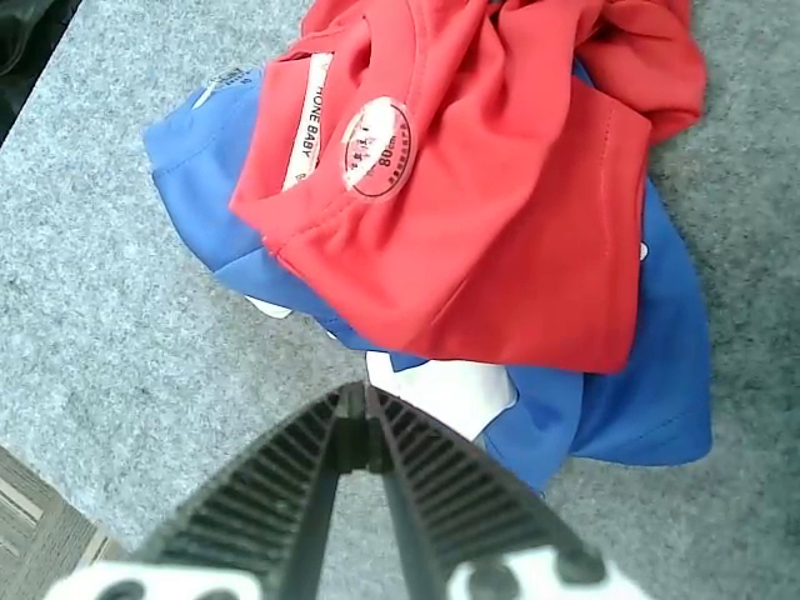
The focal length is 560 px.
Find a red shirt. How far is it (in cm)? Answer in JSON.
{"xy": [475, 188], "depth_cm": 18.8}
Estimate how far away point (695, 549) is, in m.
0.255
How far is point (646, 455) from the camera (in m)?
0.232
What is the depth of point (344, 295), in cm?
17.6
